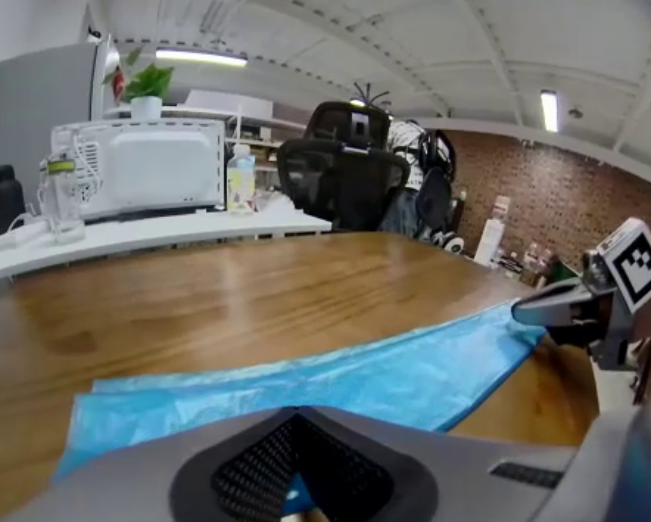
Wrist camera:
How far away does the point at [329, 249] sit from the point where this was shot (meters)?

0.463 m

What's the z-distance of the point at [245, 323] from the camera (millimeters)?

198 mm

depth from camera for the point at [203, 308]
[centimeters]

20.6 cm

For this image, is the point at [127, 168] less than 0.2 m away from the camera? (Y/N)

N

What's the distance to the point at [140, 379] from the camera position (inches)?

4.3 in

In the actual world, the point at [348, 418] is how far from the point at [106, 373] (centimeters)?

17.4 cm

